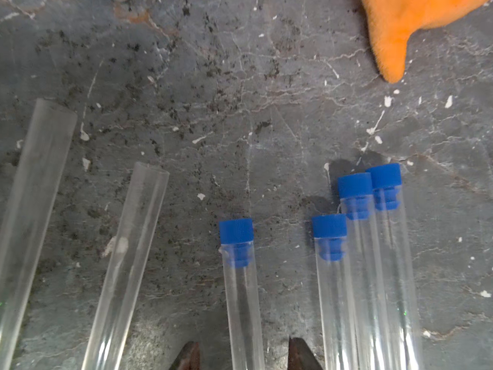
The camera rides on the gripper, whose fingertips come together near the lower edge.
sideways + vertical offset from gripper axis to the bare tube at pixel (147, 185)
Measure in metres. 0.047 m to the left / 0.044 m up
How far in the gripper's pointing direction does the bare tube at pixel (147, 185) lie beyond the fingertips? Measure in metres. 0.053 m
Does the hand have to go higher or lower in its camera image to point at the test tube at pixel (235, 230)? up
